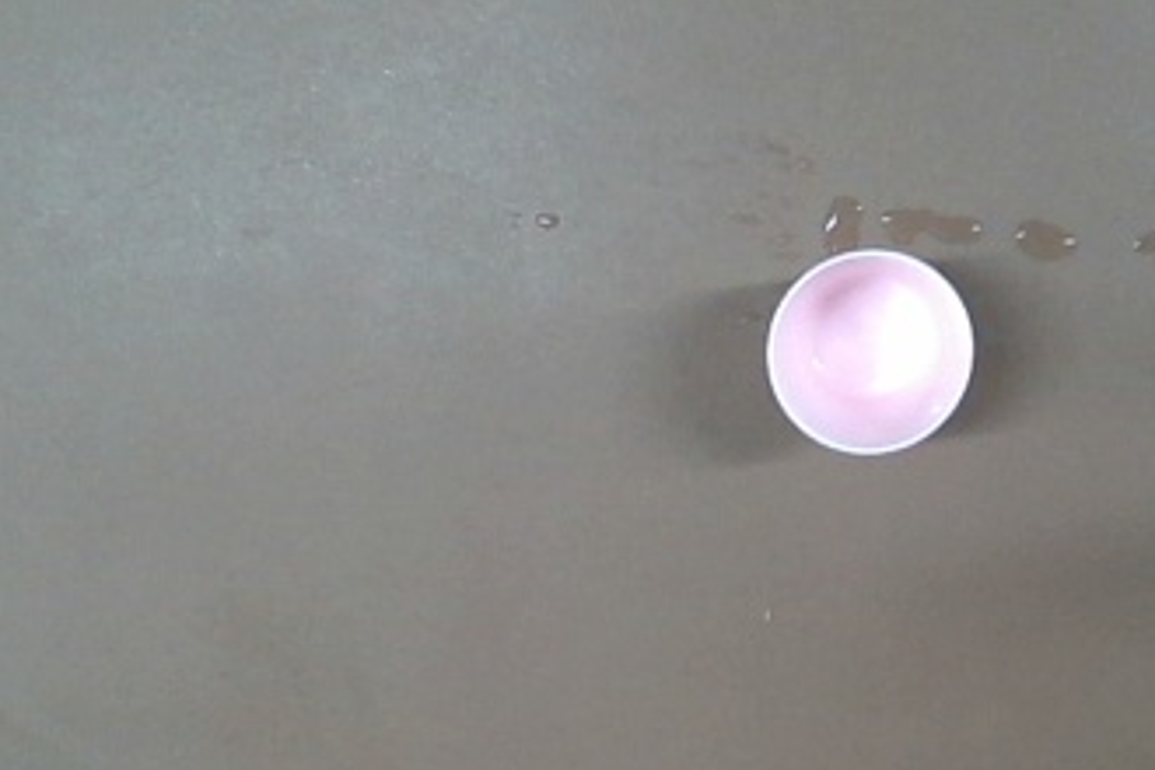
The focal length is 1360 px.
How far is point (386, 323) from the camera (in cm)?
60.1
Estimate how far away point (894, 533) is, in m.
0.614
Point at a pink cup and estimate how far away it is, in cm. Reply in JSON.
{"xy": [869, 351], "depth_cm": 57.8}
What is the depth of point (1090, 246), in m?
0.578
